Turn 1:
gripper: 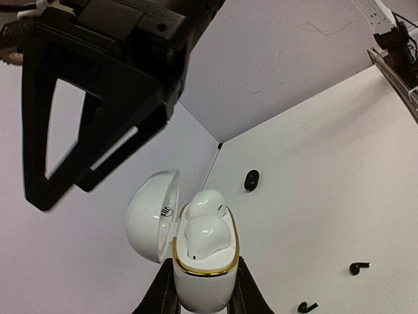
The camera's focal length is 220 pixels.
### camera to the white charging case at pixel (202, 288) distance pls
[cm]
6.0 centimeters.

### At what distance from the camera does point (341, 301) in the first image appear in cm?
22.5 centimeters.

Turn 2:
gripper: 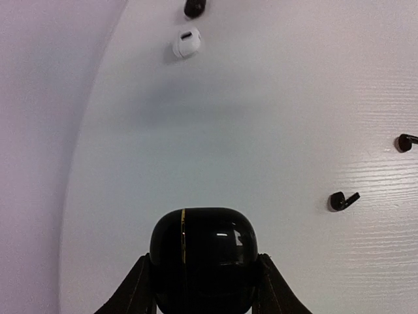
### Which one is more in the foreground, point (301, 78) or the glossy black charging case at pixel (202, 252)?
The glossy black charging case at pixel (202, 252).

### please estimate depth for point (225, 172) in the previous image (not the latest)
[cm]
78.2 centimeters.

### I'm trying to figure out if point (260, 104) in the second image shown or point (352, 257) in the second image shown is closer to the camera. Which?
Point (352, 257) in the second image shown.

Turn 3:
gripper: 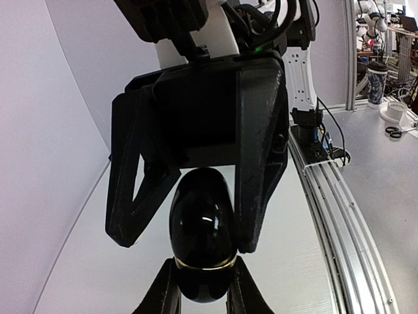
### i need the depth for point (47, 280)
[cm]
47.1 centimeters.

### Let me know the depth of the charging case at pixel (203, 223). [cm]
7.0 centimeters.

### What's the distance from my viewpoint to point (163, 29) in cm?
9.2 centimeters.

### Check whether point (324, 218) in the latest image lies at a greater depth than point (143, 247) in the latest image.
Nope.

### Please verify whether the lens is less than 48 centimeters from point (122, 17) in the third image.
Nope.

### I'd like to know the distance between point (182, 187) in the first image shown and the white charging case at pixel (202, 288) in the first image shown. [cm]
75.6 centimeters.

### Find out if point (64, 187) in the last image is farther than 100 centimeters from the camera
Nope.

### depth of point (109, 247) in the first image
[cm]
54.8 centimeters.

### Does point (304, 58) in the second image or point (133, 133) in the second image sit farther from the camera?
Point (133, 133) in the second image.

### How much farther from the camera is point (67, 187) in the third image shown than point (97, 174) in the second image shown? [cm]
31.5 centimeters.

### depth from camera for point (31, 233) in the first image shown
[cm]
41.7 centimeters.

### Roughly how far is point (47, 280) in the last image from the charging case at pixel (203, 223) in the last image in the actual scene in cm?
70.6 centimeters.

